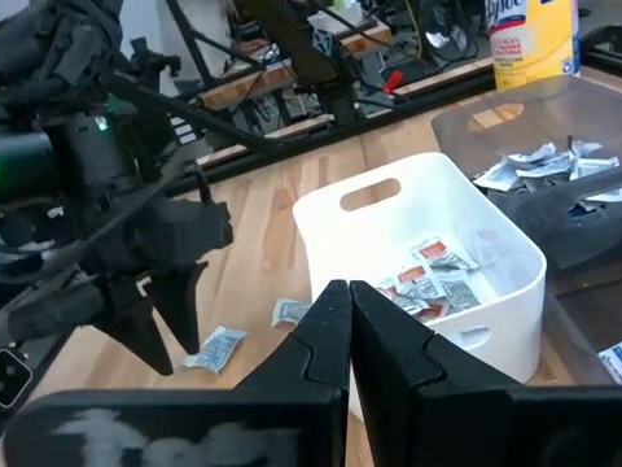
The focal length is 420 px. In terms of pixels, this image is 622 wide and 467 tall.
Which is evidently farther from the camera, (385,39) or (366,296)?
(385,39)

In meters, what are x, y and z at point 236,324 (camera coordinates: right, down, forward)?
(-0.069, 0.085, 0.393)

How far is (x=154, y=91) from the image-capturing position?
0.689 meters

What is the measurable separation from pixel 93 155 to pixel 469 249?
11.63 inches

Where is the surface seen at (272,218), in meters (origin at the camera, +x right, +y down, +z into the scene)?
(-0.050, -0.020, 0.553)

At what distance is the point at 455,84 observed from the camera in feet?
2.279

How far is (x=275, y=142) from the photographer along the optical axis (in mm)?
732

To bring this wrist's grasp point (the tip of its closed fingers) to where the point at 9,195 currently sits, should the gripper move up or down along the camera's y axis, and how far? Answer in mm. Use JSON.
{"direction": "up", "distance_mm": 41}

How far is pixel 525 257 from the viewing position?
23.2 centimetres

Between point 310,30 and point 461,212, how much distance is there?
40.1cm

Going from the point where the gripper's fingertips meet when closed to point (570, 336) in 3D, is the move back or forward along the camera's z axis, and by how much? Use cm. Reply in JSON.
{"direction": "forward", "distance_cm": 11.8}

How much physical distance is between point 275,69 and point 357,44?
327 mm

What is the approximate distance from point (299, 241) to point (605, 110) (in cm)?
31.7

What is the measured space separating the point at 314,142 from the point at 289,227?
0.248m

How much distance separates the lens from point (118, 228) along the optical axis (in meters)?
0.295

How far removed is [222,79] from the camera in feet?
5.726

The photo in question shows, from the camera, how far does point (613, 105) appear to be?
34.5 cm

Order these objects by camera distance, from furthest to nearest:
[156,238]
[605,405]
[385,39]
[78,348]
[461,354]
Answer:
[385,39]
[78,348]
[156,238]
[461,354]
[605,405]

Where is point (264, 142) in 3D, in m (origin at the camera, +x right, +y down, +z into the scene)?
(-0.079, -0.157, 0.726)

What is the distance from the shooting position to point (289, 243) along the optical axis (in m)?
0.486

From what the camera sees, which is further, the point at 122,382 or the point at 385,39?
the point at 385,39

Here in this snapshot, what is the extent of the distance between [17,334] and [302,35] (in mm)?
508

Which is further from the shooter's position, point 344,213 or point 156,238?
point 344,213

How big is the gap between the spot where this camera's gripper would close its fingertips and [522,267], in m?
0.171

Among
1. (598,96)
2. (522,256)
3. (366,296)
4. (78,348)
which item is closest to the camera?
(366,296)

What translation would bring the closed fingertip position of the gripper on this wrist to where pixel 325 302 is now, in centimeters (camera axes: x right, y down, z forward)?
(-0.9, -0.3, -1.8)

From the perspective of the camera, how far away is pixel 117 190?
0.979 ft
